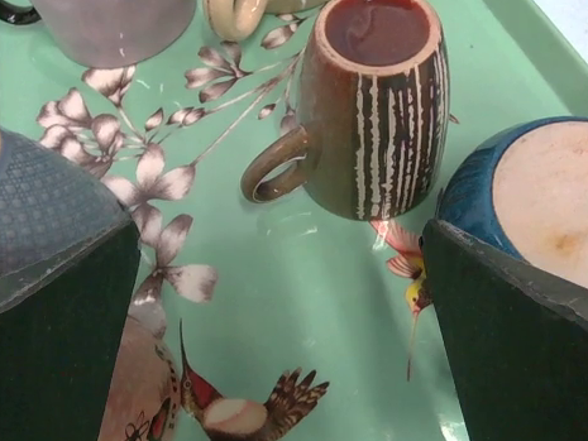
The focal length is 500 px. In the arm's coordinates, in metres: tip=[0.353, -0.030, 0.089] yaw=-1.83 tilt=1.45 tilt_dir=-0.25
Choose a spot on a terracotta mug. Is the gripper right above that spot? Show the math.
Terracotta mug: at (132, 408)
Spot straight below the gripper: (302, 304)
Gap right in the picture: about -0.051 m
Gap up in the picture: about -0.045 m
Picture right, in the arm's axes = (cos(yaw), sin(yaw)) = (cos(-1.83), sin(-1.83)) = (-0.256, -0.967)
Picture up, in the arm's axes = (-sin(yaw), cos(yaw)) = (0.967, -0.256)
Move = gap right * picture right + gap up * picture up = -0.051 * (-0.256, -0.967) + (-0.045) * (0.967, -0.256) = (-0.030, 0.061) m
New position = tip + move = (0.353, -0.030) + (-0.030, 0.061) = (0.323, 0.031) m
Length of the move = sqrt((-0.030)^2 + 0.061^2) = 0.068 m
Lined up (within 0.02 m)? 0.068 >= 0.02, so no
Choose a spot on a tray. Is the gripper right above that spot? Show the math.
Tray: at (302, 276)
Spot straight below the gripper: (302, 304)
Gap right in the picture: about 0.001 m
Gap up in the picture: about 0.012 m
Picture right, in the arm's axes = (cos(yaw), sin(yaw)) = (cos(-1.83), sin(-1.83)) = (-0.256, -0.967)
Picture up, in the arm's axes = (-sin(yaw), cos(yaw)) = (0.967, -0.256)
Move = gap right * picture right + gap up * picture up = 0.001 * (-0.256, -0.967) + 0.012 * (0.967, -0.256) = (0.011, -0.004) m
New position = tip + move = (0.353, -0.030) + (0.011, -0.004) = (0.364, -0.034) m
Length of the move = sqrt(0.011^2 + (-0.004)^2) = 0.012 m
Lined up (within 0.02 m)? 0.012 < 0.02, so yes
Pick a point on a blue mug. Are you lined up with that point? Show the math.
Blue mug: at (581, 206)
Spot straight below the gripper: (302, 304)
Gap right in the picture: about 0.092 m
Gap up in the picture: about 0.007 m
Picture right, in the arm's axes = (cos(yaw), sin(yaw)) = (cos(-1.83), sin(-1.83)) = (-0.256, -0.967)
Picture up, in the arm's axes = (-sin(yaw), cos(yaw)) = (0.967, -0.256)
Move = gap right * picture right + gap up * picture up = 0.092 * (-0.256, -0.967) + 0.007 * (0.967, -0.256) = (-0.017, -0.091) m
New position = tip + move = (0.353, -0.030) + (-0.017, -0.091) = (0.336, -0.121) m
Length of the move = sqrt((-0.017)^2 + (-0.091)^2) = 0.093 m
Lined up (within 0.02 m)? 0.093 >= 0.02, so no
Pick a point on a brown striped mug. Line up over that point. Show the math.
Brown striped mug: at (372, 111)
Spot straight below the gripper: (302, 304)
Gap right in the picture: about 0.032 m
Gap up in the picture: about 0.040 m
Picture right, in the arm's axes = (cos(yaw), sin(yaw)) = (cos(-1.83), sin(-1.83)) = (-0.256, -0.967)
Picture up, in the arm's axes = (-sin(yaw), cos(yaw)) = (0.967, -0.256)
Move = gap right * picture right + gap up * picture up = 0.032 * (-0.256, -0.967) + 0.040 * (0.967, -0.256) = (0.030, -0.041) m
New position = tip + move = (0.353, -0.030) + (0.030, -0.041) = (0.383, -0.071) m
Length of the move = sqrt(0.030^2 + (-0.041)^2) = 0.051 m
Lined up before moving (within 0.02 m)? 0.051 >= 0.02, so no
